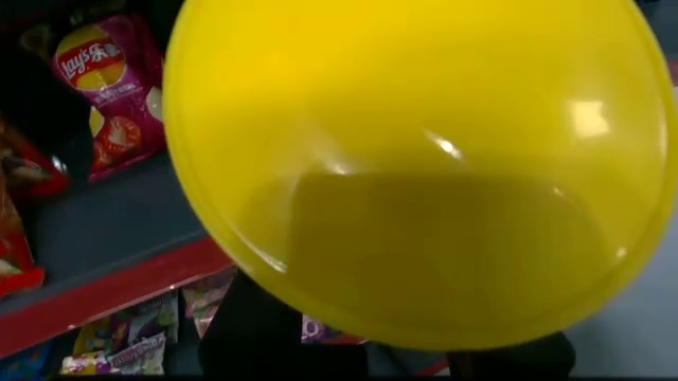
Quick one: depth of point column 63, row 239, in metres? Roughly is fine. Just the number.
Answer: 0.38
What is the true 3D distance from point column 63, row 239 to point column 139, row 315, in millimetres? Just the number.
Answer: 463
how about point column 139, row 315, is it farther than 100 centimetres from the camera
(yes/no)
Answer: no
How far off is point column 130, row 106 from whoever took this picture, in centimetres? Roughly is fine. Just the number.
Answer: 41
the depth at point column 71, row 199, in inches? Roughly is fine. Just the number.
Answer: 17
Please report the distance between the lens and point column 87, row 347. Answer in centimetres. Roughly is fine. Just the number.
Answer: 73
